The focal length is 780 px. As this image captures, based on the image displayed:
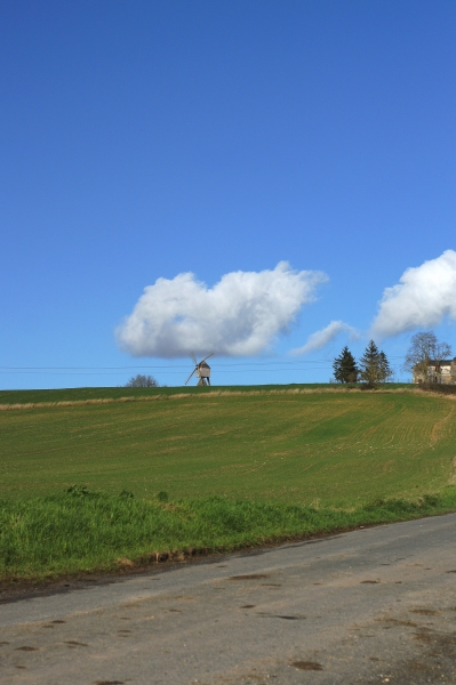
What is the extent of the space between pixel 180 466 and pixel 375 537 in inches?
1130

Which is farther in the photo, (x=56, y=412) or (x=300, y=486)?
(x=56, y=412)

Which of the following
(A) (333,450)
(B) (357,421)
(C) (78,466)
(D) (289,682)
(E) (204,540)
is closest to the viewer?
(D) (289,682)

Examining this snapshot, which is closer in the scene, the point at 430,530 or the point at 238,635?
the point at 238,635

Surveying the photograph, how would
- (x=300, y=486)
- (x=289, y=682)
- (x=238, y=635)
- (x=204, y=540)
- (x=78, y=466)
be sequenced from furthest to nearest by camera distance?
(x=78, y=466) → (x=300, y=486) → (x=204, y=540) → (x=238, y=635) → (x=289, y=682)

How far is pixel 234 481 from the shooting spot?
35.1 m

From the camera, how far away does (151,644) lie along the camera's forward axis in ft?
23.7

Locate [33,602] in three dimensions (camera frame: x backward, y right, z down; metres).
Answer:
(-9.58, -2.39, 3.20)

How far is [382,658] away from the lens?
687 cm

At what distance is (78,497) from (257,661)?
1030 centimetres

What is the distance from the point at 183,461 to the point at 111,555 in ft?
112

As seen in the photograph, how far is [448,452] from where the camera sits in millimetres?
51062

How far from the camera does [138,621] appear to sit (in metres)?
8.18

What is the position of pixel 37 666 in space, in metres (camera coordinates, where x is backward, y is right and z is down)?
(-6.53, -1.60, 2.72)

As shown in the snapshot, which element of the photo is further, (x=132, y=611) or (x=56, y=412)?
(x=56, y=412)

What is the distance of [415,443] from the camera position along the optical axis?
58000 mm

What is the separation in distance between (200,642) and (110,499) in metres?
9.20

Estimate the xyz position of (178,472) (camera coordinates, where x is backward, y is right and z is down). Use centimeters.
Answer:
(-4088, -258, 682)

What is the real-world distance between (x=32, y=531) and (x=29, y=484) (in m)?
20.8

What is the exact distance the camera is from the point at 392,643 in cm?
734

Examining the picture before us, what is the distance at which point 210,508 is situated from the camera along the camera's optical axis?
1661 cm

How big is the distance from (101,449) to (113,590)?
4518 cm

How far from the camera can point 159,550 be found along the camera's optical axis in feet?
44.0
